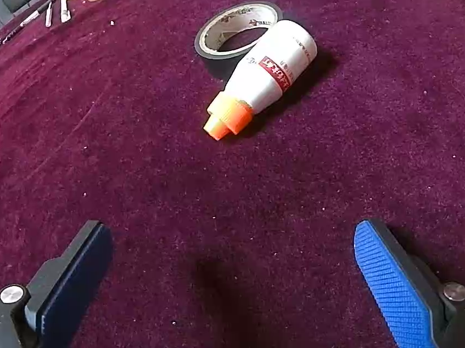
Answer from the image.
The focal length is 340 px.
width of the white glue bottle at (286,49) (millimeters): 25
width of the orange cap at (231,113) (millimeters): 20
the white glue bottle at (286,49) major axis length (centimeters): 6.9
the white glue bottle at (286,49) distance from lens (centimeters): 15.6
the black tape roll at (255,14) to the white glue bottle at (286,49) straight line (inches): 2.5
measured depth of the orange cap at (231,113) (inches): 6.2
